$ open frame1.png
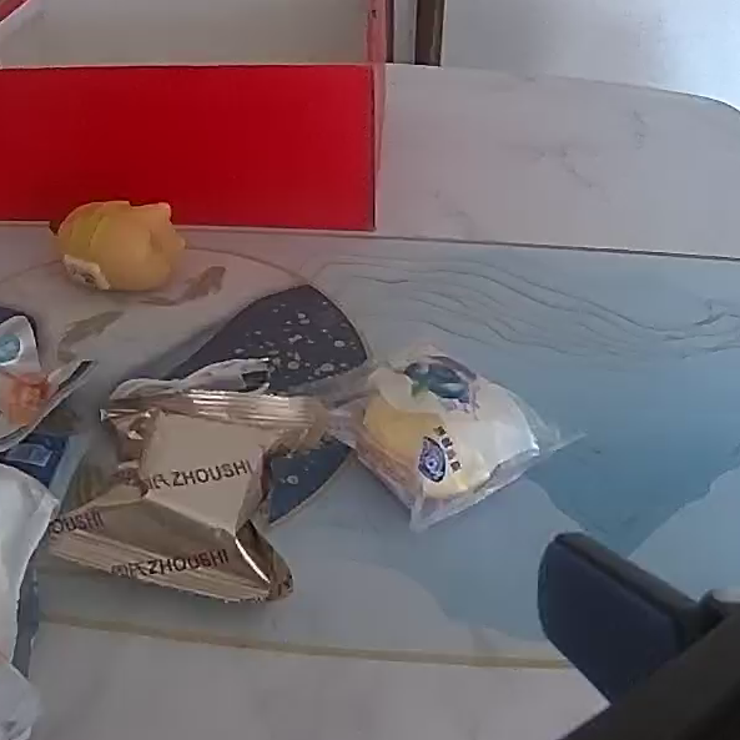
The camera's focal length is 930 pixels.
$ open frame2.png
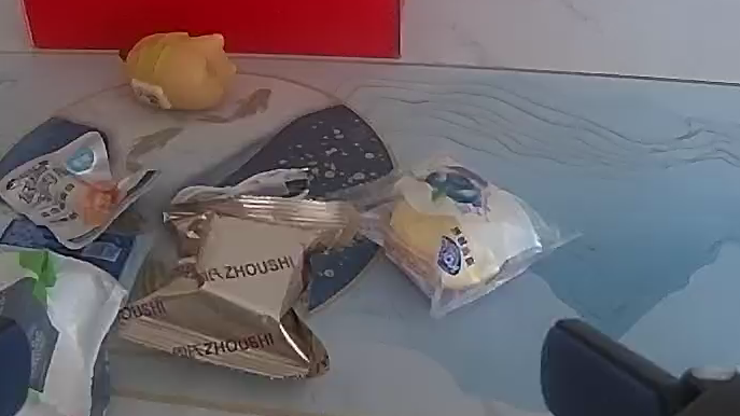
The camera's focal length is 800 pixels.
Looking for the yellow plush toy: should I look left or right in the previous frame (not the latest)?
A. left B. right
A
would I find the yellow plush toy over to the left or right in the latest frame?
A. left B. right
A
